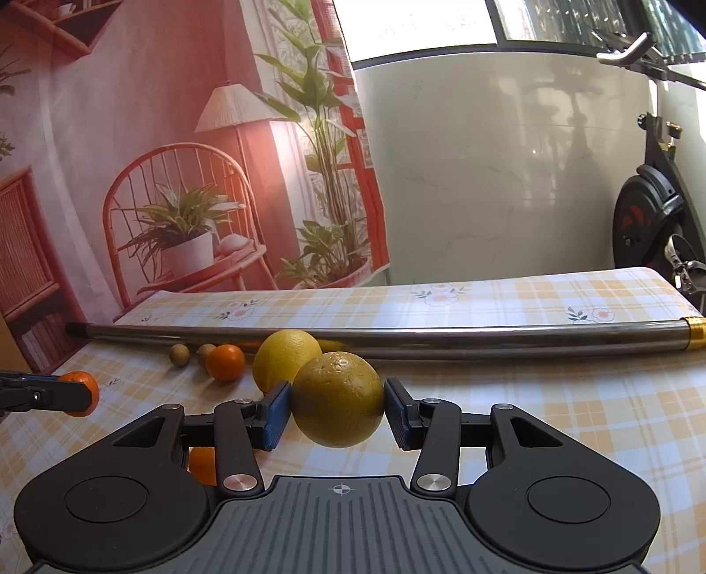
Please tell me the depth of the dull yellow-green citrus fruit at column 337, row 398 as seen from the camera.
From the viewpoint of this photo, the dull yellow-green citrus fruit at column 337, row 398 is 11.9cm away.
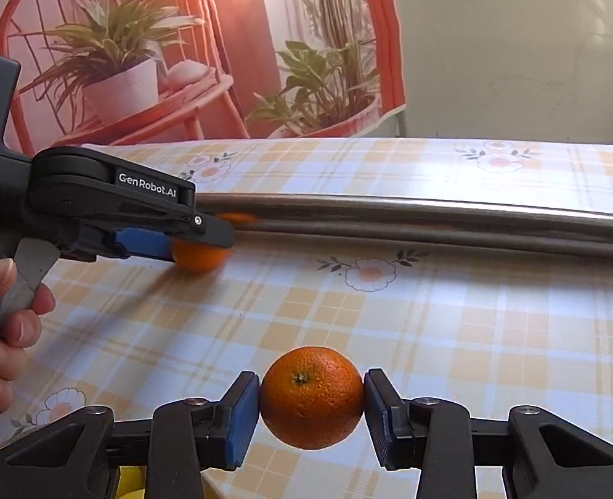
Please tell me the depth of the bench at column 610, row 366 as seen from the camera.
From the viewpoint of this photo, the bench at column 610, row 366 is 18.7cm away.
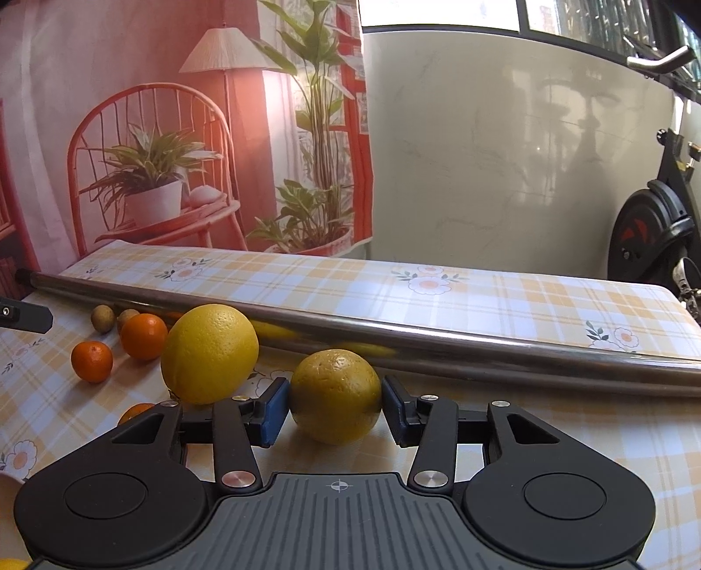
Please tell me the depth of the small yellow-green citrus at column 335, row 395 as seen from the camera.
From the viewpoint of this photo, the small yellow-green citrus at column 335, row 395 is 12.0cm away.
